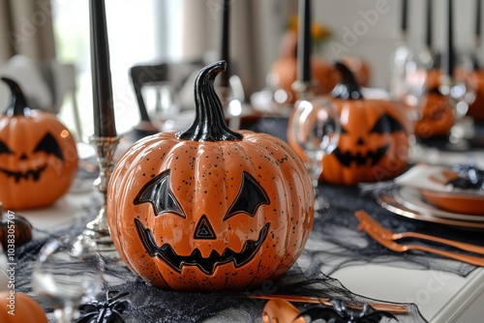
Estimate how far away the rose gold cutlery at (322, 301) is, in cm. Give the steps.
Endpoints: (250, 295), (408, 312)
Actual size ~ 18.1 cm
Size in the image = sqrt((408 - 250)**2 + (312 - 295)**2) = 159 px
Focal length ~ 680 px
Distance from the camera = focal length * actual size / size in the image = 680 * 18.1 / 159 = 77.4 cm
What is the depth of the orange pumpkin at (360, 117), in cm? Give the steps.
Endpoints: (339, 60), (339, 184)
Actual size ~ 24.5 cm
Size in the image = 184 - 60 = 124 px
Distance from the camera = focal length * actual size / size in the image = 680 * 24.5 / 124 = 134.4 cm
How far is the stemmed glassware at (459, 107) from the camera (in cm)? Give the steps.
Endpoints: (454, 74), (465, 149)
Actual size ~ 19.3 cm
Size in the image = sqrt((465 - 454)**2 + (149 - 74)**2) = 76 px
Distance from the camera = focal length * actual size / size in the image = 680 * 19.3 / 76 = 172.7 cm
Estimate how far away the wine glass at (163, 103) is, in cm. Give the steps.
Endpoints: (154, 82), (169, 130)
Actual size ~ 16.5 cm
Size in the image = sqrt((169 - 154)**2 + (130 - 82)**2) = 50 px
Distance from the camera = focal length * actual size / size in the image = 680 * 16.5 / 50 = 224.4 cm
